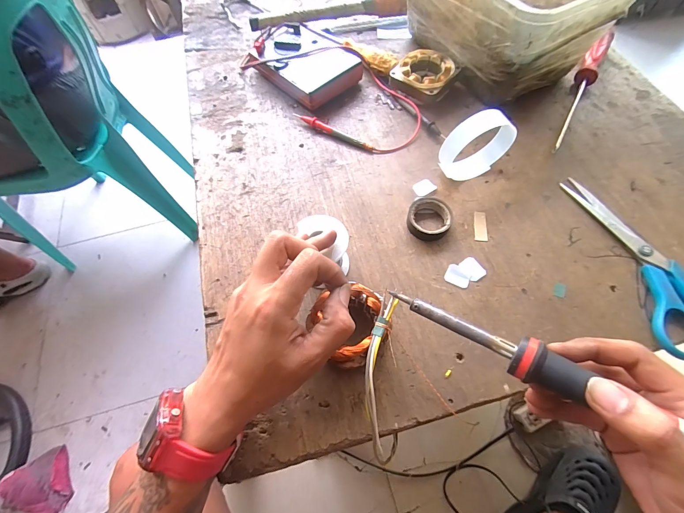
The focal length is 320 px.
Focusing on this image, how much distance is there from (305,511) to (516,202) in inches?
27.40

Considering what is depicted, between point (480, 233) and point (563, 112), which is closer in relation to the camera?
point (480, 233)

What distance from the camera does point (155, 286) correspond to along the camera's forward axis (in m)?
1.079

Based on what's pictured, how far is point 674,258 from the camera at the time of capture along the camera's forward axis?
12.91 inches

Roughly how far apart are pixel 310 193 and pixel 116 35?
8.303ft

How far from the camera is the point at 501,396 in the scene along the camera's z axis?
0.908ft

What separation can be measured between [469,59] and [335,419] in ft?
1.513

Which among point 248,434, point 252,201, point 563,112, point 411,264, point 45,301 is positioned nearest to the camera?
point 248,434

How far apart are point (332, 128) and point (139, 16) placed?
247.3 centimetres

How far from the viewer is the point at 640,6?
156.0 centimetres

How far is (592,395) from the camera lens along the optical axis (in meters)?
0.181

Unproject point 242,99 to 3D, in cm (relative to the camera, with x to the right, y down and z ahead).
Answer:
(-14.8, -23.4, 46.9)

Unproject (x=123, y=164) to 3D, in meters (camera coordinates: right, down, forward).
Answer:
(-0.584, -0.246, 0.845)

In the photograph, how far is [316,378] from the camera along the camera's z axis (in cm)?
29.2

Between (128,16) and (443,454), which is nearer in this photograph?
(443,454)

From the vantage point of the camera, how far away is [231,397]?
0.707 ft

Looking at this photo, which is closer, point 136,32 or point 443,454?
point 443,454

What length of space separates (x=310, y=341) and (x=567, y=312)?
0.259 meters

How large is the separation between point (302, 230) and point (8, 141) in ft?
2.559

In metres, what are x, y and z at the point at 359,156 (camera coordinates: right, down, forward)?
(0.023, -0.130, 0.410)

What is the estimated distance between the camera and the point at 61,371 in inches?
37.62

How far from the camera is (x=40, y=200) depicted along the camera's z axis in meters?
1.236

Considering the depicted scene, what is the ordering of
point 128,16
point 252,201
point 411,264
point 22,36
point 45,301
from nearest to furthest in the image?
point 411,264 → point 252,201 → point 22,36 → point 45,301 → point 128,16
